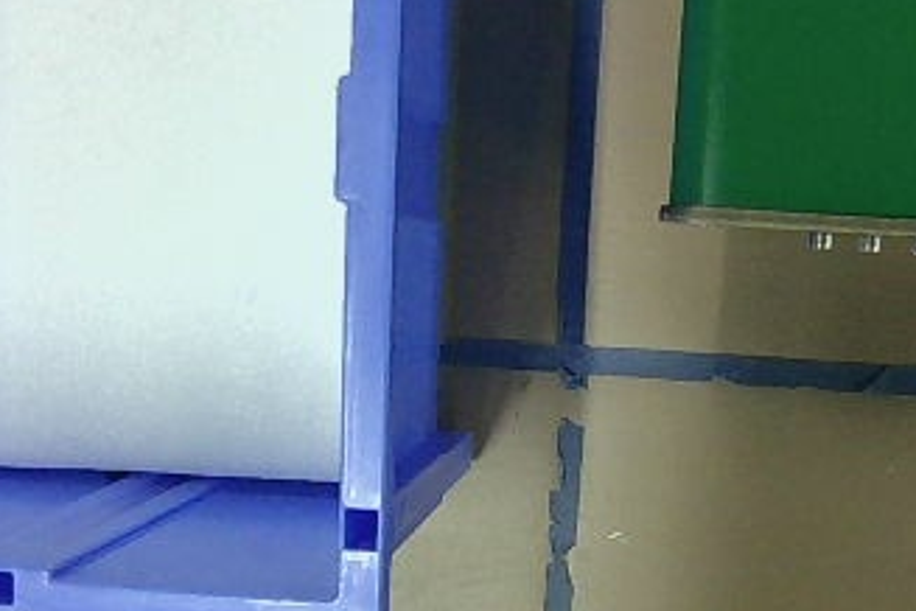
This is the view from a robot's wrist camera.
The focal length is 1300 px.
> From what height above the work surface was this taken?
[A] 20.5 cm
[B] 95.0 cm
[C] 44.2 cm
[C] 44.2 cm
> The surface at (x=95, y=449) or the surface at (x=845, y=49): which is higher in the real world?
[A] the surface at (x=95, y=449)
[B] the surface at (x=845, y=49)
[B] the surface at (x=845, y=49)
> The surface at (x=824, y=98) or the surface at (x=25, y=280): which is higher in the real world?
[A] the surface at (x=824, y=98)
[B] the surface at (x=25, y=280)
[A] the surface at (x=824, y=98)
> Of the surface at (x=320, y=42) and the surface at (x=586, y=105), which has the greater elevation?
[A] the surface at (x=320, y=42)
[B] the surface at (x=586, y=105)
[A] the surface at (x=320, y=42)
